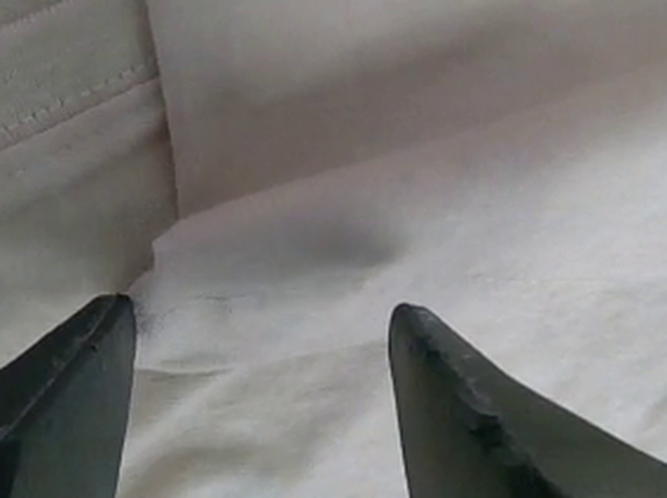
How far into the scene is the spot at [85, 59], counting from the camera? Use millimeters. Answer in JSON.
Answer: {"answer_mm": 132}
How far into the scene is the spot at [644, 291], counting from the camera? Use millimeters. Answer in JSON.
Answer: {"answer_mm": 222}
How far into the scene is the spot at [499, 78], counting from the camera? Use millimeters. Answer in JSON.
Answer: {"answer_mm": 164}
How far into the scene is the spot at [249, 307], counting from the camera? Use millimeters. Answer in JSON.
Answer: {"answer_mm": 158}
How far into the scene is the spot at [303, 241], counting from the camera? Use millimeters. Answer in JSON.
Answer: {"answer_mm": 151}
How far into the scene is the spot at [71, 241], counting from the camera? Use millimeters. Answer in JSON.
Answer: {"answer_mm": 146}
